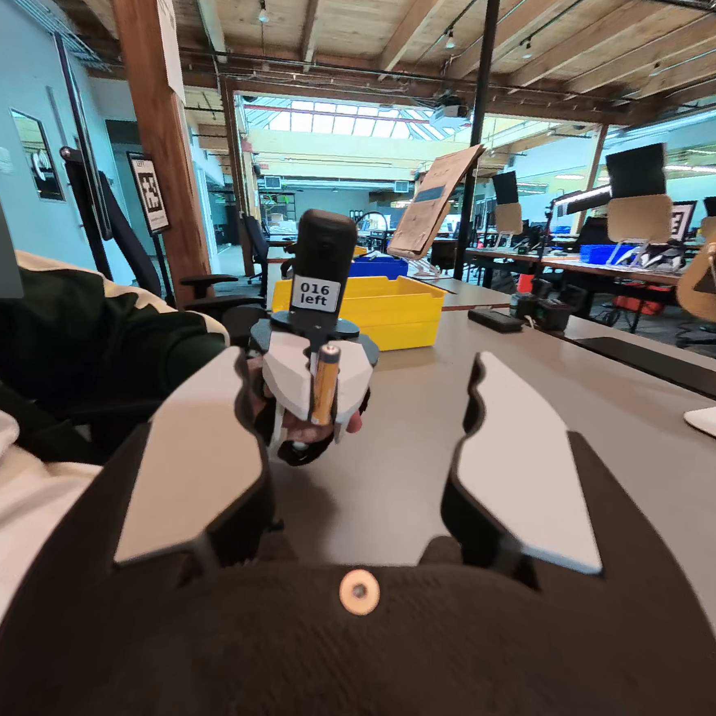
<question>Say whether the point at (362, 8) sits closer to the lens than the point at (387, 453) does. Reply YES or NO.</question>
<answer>NO</answer>
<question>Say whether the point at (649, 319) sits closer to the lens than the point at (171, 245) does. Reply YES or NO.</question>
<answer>NO</answer>
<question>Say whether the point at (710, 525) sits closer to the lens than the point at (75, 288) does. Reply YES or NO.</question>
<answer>YES</answer>
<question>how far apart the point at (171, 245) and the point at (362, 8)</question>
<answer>445.0 centimeters</answer>
